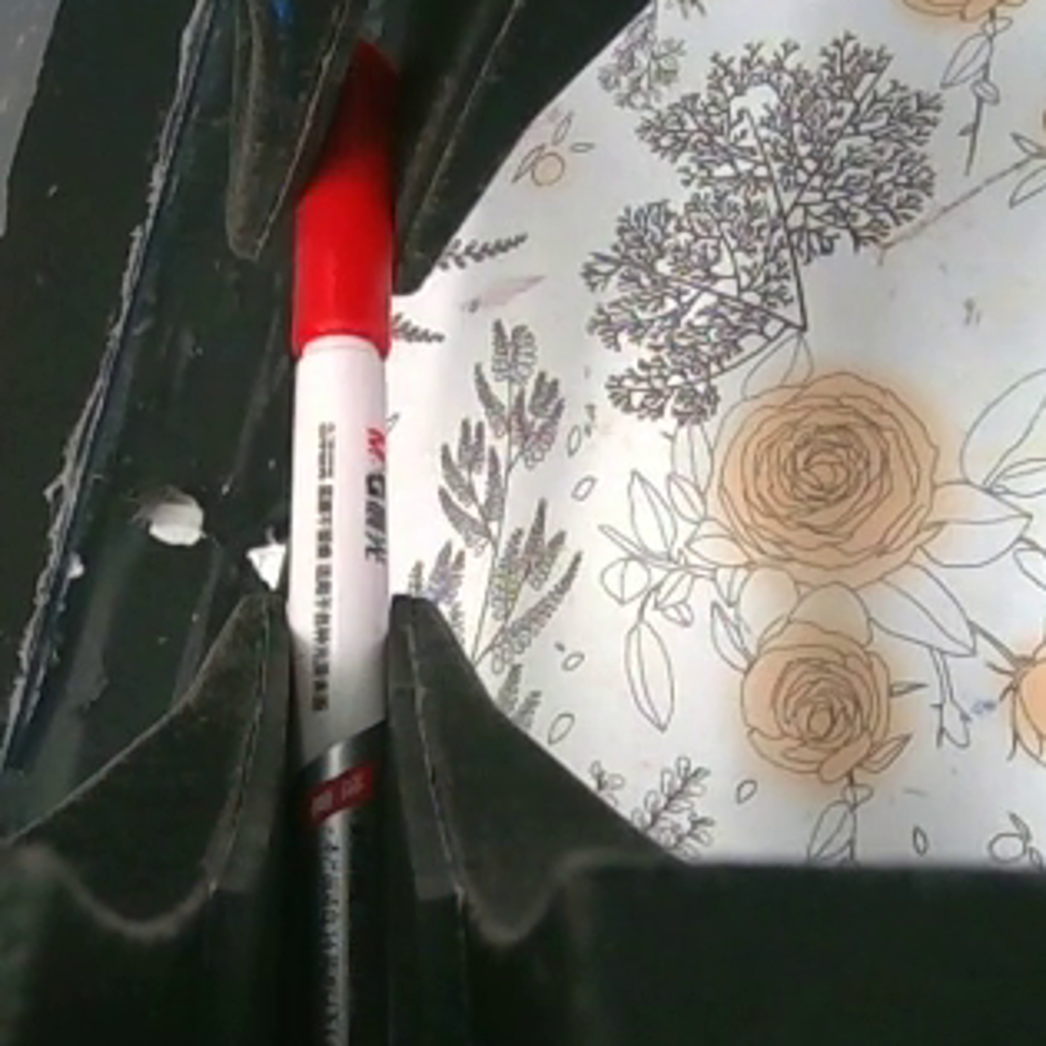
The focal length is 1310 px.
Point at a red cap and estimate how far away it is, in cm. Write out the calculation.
Location: (340, 224)
Opposite edges: (300, 196), (390, 199)
Apparent size = √((390 − 300)² + (199 − 196)²) = 90 px
Actual size ≈ 1.0 cm
Depth = focal length × actual size / apparent size = 1310 × 1.0 / 90 = 14.6 cm
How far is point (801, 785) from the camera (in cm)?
23.0
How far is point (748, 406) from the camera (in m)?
0.250
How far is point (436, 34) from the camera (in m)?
0.139
